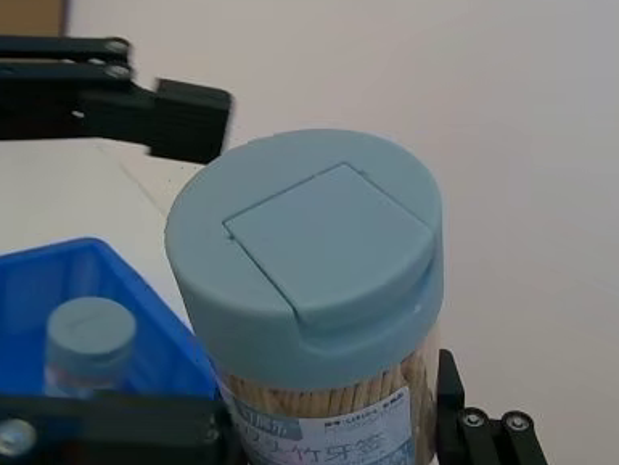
Input: Camera-to-spot at (312, 332) range?
A) 0.098 m B) 0.049 m C) 0.025 m D) 0.012 m
Output: A)
Input: What's the z-distance of the spot at (0, 57) from the camera?
A) 0.141 m B) 0.078 m C) 0.043 m D) 0.255 m
Output: A)
Input: Checking: how far is the spot at (532, 298) from the spot at (581, 359)?
A) 0.023 m B) 0.041 m
Output: B)
Input: camera to the spot at (581, 359) longer than camera to the spot at (315, 144)?
A) Yes B) No
Output: A)
